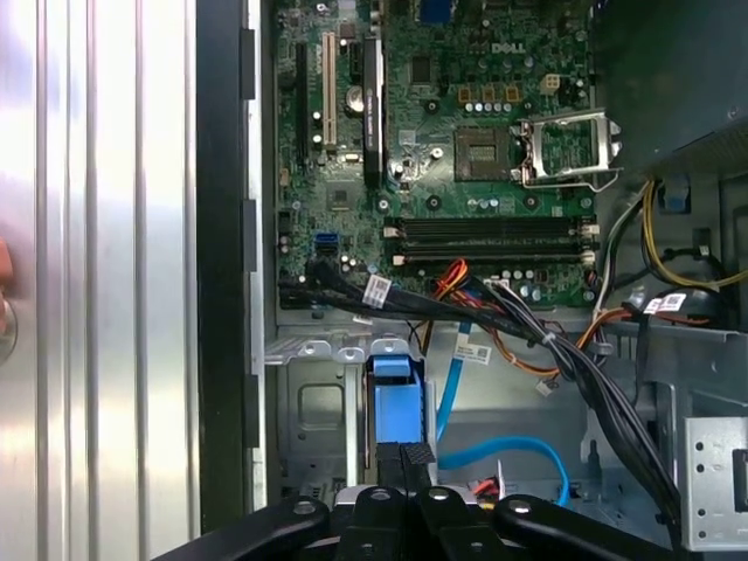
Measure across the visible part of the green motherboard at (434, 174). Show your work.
Physical size ≈ 19.8 cm
Opposite edges: (434, 23), (434, 276)
Size in the image = 276 - 23 = 253 px
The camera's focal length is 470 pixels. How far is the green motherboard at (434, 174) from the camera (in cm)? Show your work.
Distance from the camera = focal length × physical size / size in the image = 470 × 19.8 / 253 = 36.8 cm
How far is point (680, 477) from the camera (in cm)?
21.7
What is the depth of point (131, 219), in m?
0.370
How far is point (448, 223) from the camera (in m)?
0.349
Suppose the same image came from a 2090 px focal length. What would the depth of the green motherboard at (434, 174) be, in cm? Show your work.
Distance from the camera = focal length × physical size / size in the image = 2090 × 19.8 / 253 = 163.6 cm
